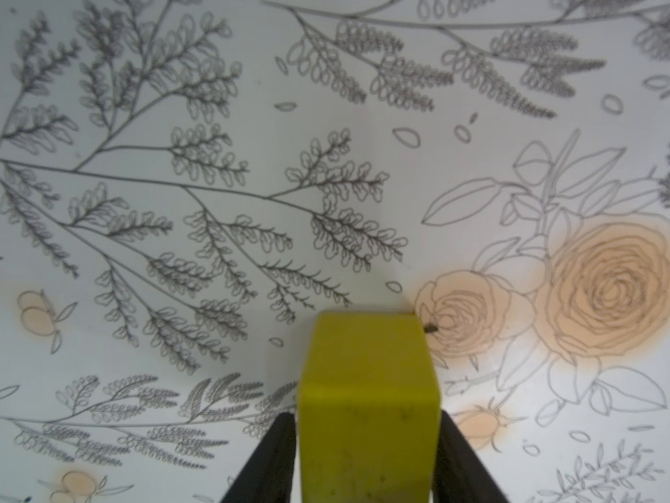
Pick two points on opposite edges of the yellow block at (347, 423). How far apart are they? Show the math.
Physical span ≈ 2.9 cm
Opposite edges: (298, 423), (439, 423)
Span in pixels = 439 - 298 = 141 px
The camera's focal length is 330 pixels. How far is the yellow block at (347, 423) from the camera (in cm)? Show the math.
Distance = focal length · physical span / span in pixels = 330 · 2.9 / 141 = 6.8 cm
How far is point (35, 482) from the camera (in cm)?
11.4
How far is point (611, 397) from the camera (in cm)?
10.1
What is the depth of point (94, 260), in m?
0.09
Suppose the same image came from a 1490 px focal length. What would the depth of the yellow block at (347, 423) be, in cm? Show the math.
Distance = focal length · physical span / span in pixels = 1490 · 2.9 / 141 = 30.6 cm
